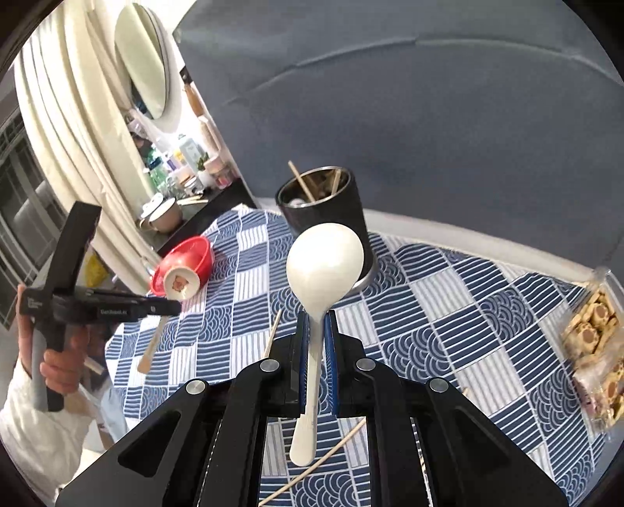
Is the distance from the camera to the point at <445, 199> greater than the distance to the point at <135, 236>?

No.

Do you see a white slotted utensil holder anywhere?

No.

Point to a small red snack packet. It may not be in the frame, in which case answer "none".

none

Compute the depth of the point at <296, 311> in camera coordinates. No need to be exact.

0.36 m.

